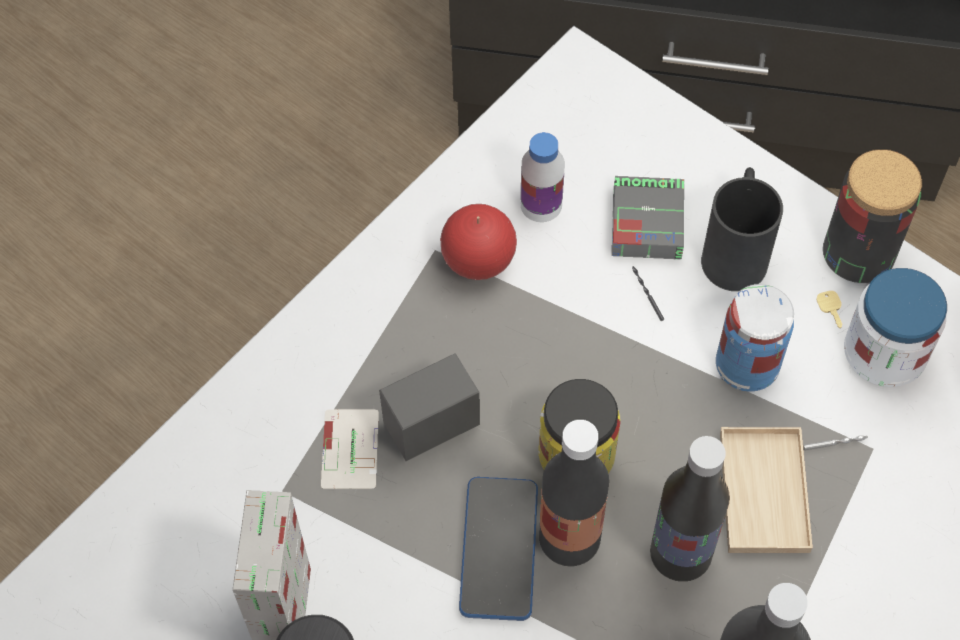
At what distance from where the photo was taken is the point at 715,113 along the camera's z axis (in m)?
2.75

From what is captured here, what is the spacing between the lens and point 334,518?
1.65 m

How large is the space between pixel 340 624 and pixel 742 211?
0.61m

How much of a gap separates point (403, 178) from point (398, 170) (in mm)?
19

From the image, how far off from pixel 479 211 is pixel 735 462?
363 mm

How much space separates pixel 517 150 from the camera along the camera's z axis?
6.104 ft

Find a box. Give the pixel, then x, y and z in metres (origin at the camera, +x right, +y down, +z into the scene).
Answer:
(270, 565), at (-0.177, 0.207, 1.430)

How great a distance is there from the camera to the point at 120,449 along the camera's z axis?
2.72m

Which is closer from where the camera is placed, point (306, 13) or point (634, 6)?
point (634, 6)

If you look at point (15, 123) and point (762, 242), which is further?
point (15, 123)

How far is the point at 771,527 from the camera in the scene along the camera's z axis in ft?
5.38

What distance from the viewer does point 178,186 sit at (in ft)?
9.73

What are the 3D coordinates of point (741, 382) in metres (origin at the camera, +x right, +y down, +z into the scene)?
(0.262, 0.063, 1.694)

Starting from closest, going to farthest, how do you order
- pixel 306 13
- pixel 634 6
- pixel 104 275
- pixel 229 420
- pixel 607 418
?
1. pixel 607 418
2. pixel 229 420
3. pixel 634 6
4. pixel 104 275
5. pixel 306 13

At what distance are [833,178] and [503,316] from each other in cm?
131.5

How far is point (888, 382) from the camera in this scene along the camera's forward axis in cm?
170.2

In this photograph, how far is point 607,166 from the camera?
1849mm

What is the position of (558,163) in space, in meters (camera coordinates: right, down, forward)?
(0.081, -0.161, 1.743)
